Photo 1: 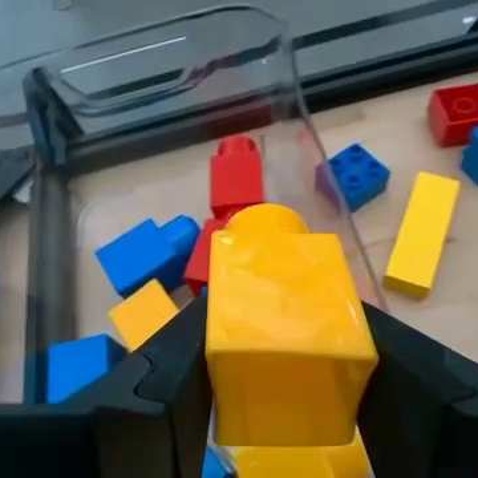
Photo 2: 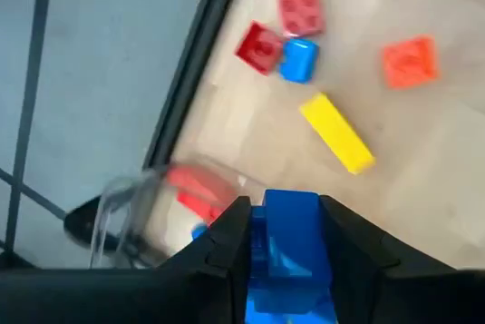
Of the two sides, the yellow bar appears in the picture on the right.
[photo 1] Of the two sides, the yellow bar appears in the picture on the right.
